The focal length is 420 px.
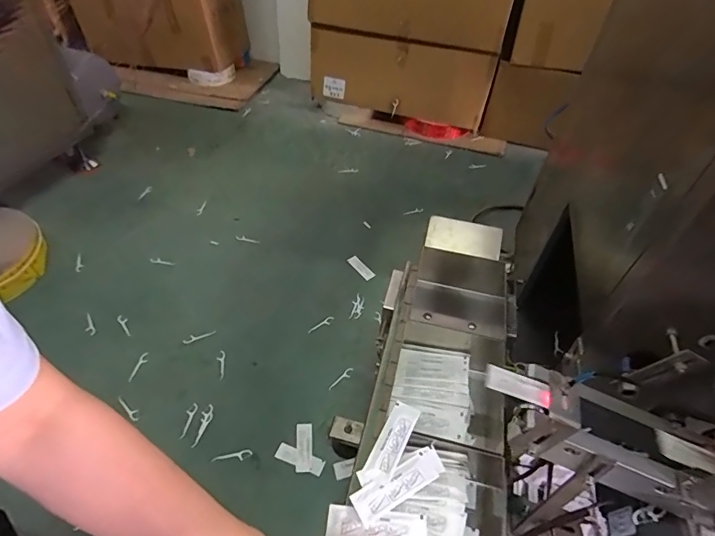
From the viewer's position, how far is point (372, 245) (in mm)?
1255

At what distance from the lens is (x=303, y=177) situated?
1.559 meters

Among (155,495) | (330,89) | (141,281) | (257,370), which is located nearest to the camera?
(155,495)

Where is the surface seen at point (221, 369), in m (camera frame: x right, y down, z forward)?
(-0.302, 0.224, 0.941)

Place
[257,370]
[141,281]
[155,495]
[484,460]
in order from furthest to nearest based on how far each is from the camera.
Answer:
[141,281]
[257,370]
[484,460]
[155,495]

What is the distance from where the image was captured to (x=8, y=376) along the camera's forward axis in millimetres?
276

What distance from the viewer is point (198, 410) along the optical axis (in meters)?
0.871

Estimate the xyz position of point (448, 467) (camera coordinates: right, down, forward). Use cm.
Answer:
(9.9, 21.7, 46.1)

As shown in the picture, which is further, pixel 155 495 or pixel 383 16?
pixel 383 16

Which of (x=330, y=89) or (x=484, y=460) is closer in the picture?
(x=484, y=460)

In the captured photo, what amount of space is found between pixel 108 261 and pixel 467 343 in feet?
3.309

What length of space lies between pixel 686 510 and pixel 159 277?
3.789 ft

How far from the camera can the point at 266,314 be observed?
1052mm

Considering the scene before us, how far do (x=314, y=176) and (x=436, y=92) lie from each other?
54.5 cm

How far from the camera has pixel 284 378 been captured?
0.929 m

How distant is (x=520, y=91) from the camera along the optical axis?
5.168 feet

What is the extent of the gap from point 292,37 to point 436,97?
0.759 metres

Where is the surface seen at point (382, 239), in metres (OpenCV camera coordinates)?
(0.075, -0.084, 1.265)

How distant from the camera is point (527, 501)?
0.659 m

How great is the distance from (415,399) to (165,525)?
12.38 inches

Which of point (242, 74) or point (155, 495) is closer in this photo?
point (155, 495)

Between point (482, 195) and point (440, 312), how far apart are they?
0.864 metres

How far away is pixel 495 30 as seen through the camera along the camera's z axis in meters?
1.481
